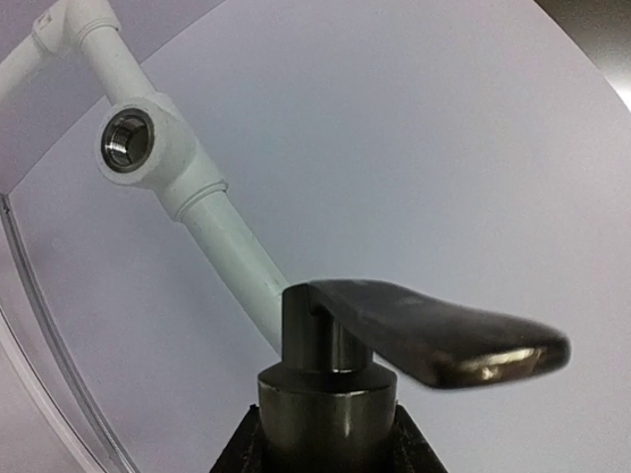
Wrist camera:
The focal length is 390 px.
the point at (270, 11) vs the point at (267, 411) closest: point at (267, 411)
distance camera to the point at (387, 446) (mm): 74
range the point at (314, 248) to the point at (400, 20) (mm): 358
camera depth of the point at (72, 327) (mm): 520
